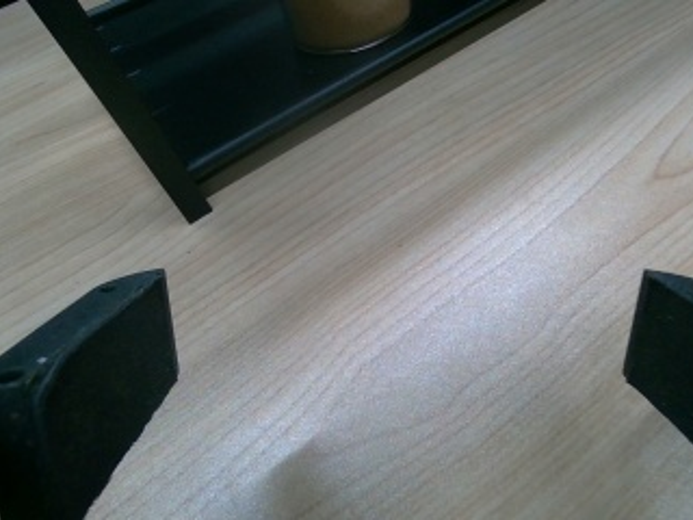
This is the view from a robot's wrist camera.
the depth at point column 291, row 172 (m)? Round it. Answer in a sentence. The estimated depth of point column 291, row 172 from the camera is 0.26 metres.
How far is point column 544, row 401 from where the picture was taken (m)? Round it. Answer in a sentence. The distance from the camera to point column 544, row 401 comes out to 0.16 metres.
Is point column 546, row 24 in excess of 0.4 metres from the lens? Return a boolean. False
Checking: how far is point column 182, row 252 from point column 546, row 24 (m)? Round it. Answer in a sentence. Measured point to point, point column 182, row 252 and point column 546, row 24 are 0.27 metres apart.
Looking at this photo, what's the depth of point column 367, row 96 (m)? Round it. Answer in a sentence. Seen from the camera, point column 367, row 96 lies at a depth of 0.29 metres.
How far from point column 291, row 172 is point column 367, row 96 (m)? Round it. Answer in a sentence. The estimated distance from point column 291, row 172 to point column 367, row 96 is 0.08 metres.
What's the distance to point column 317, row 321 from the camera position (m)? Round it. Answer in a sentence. In this image, the depth of point column 317, row 321 is roughly 0.19 metres.
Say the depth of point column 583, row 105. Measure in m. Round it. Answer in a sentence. Measured from the camera, point column 583, row 105 is 0.25 metres away.
